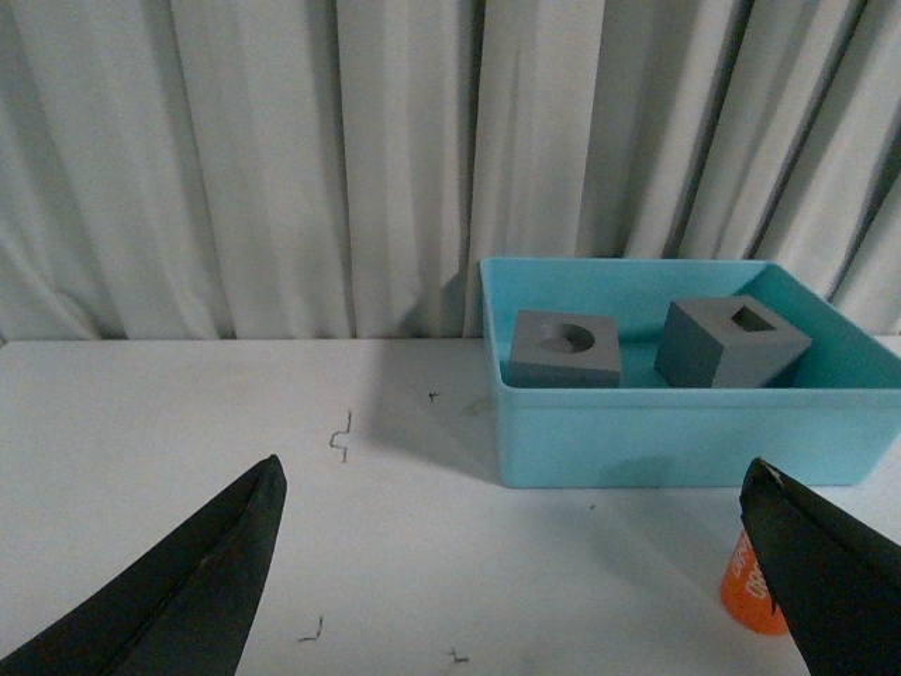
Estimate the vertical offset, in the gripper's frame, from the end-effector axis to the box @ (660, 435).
Down: 19.2 cm

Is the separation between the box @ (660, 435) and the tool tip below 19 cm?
No

